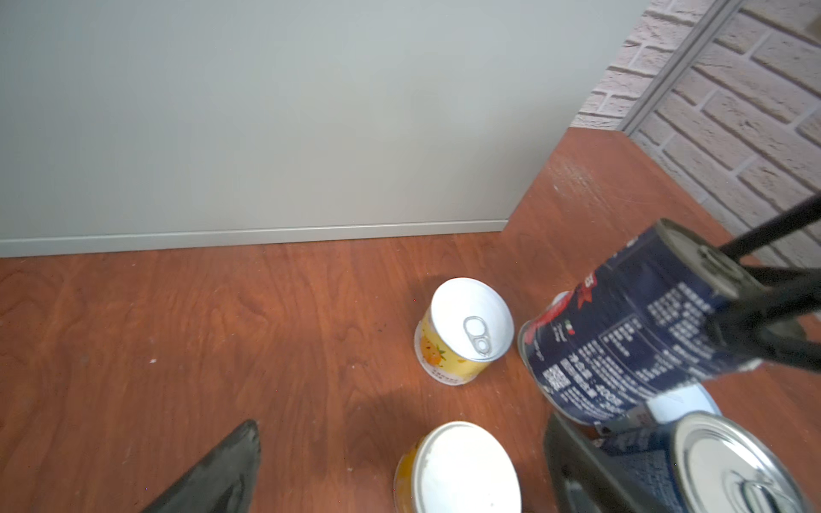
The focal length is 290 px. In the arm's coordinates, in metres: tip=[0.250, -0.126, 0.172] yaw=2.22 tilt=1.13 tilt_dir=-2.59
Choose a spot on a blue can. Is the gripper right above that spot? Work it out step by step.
Blue can: pixel (617, 344)
Going straight down, the gripper lands at: (356, 477)
Gap right in the picture ≈ 0.119 m
Gap up in the picture ≈ 0.045 m
Picture right, in the arm's axes = (cos(yaw), sin(yaw)) = (cos(2.22), sin(2.22)) = (-0.605, 0.797)
Picture up, in the arm's axes = (-sin(yaw), cos(yaw)) = (-0.797, -0.605)
Move = gap right × picture right + gap up × picture up = 0.119 × (-0.605, 0.797) + 0.045 × (-0.797, -0.605) = (-0.108, 0.068) m
Goal = tip + move = (0.250, -0.126) + (-0.108, 0.068) = (0.142, -0.058) m
Length of the move = √((-0.108)² + 0.068²) = 0.128 m
Lined up (within 0.02 m)? 0.128 ≥ 0.02, so no
